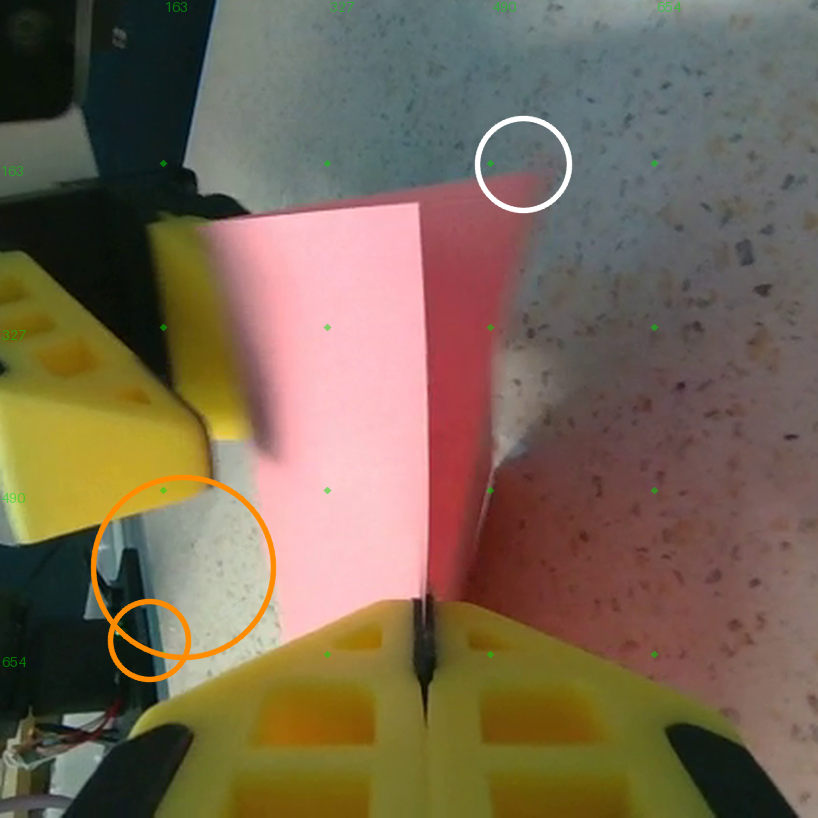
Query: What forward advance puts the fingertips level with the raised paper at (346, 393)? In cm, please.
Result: 4.7 centimeters
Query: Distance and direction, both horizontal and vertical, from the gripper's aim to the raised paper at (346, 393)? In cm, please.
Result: left 1.4 centimeters, then up 0.9 centimeters
